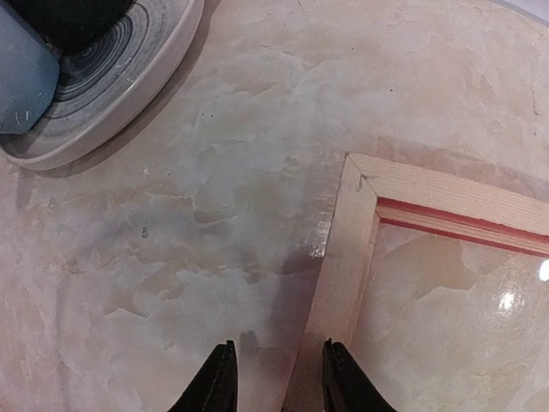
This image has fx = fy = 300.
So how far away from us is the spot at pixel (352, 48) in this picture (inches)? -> From the lens, the spot at pixel (352, 48) is about 5.8 in away.
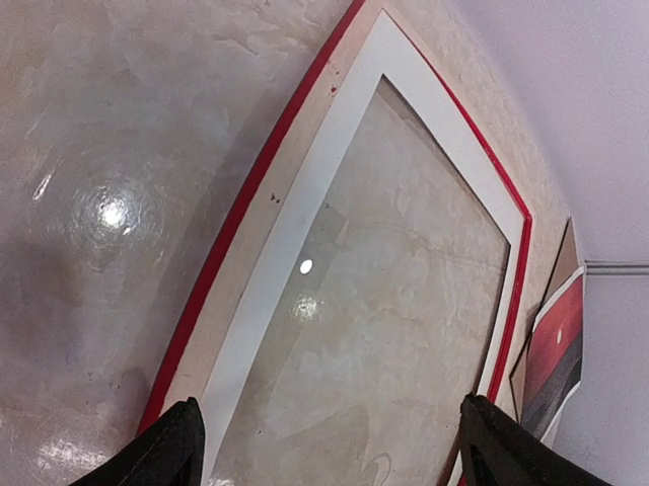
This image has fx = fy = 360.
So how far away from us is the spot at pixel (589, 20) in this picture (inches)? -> From the lens, the spot at pixel (589, 20) is about 11.2 in away.
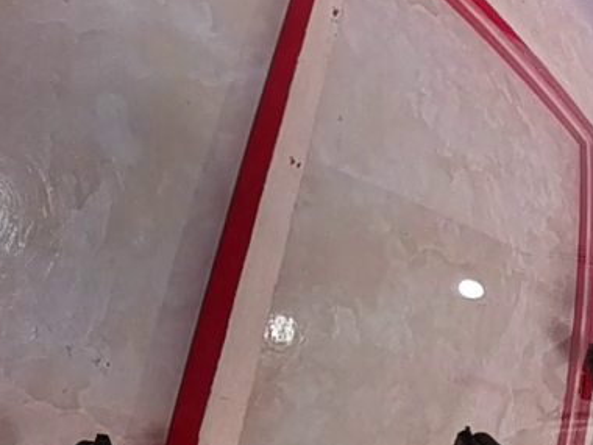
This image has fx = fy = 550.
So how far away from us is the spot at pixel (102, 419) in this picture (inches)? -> From the lens, the spot at pixel (102, 419) is about 6.4 in away.
